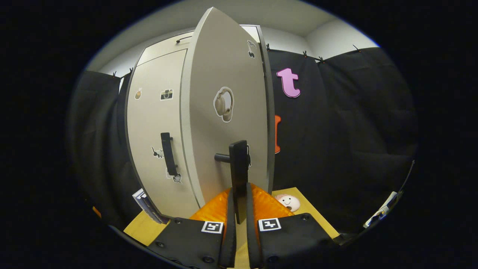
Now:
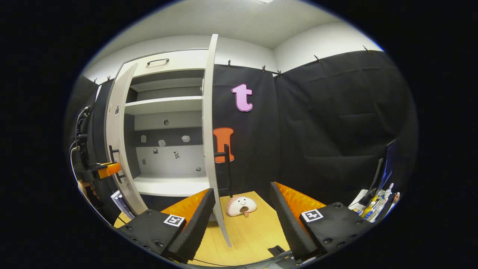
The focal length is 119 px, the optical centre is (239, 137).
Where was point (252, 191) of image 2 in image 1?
[293, 187]
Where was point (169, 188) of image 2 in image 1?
hidden
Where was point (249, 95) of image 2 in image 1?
[295, 80]
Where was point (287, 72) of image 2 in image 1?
[330, 59]
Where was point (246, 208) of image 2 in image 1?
[290, 208]
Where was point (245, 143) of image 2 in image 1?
[294, 133]
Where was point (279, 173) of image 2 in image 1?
[325, 168]
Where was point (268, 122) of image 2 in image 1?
[317, 110]
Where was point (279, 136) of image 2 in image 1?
[328, 127]
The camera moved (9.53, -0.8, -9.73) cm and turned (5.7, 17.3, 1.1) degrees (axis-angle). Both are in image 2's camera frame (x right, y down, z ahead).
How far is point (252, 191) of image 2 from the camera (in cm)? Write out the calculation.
Same point in image 1: (293, 187)
Lens distortion: too large to triangulate
Estimated depth ≈ 105.4 cm
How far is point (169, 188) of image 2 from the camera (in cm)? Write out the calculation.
Same point in image 1: hidden, so can't triangulate
Estimated depth ≈ 44.3 cm
